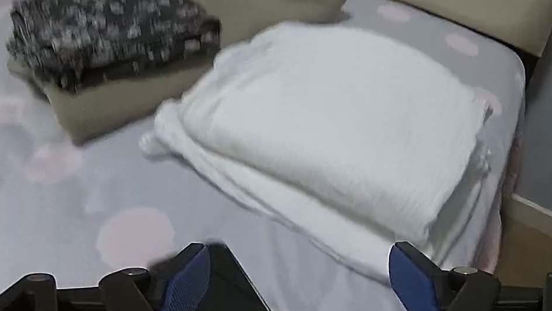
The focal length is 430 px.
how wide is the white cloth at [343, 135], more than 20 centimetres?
yes
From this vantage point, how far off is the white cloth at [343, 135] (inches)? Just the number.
15
